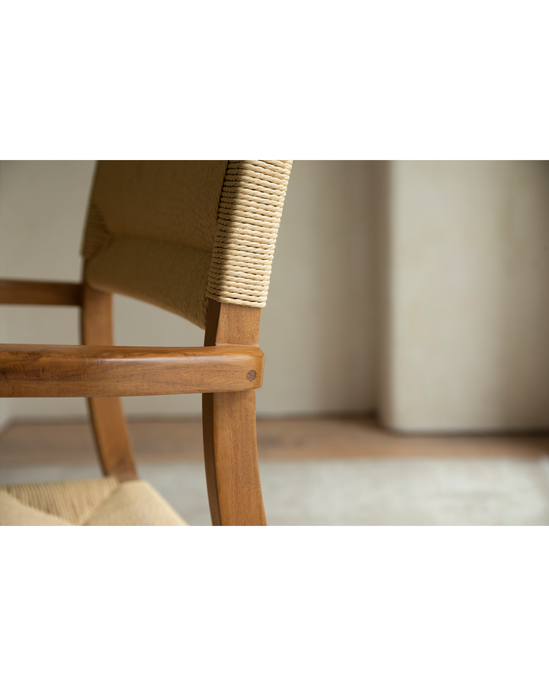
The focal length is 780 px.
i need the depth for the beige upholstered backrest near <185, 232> That's 36.3 inches.
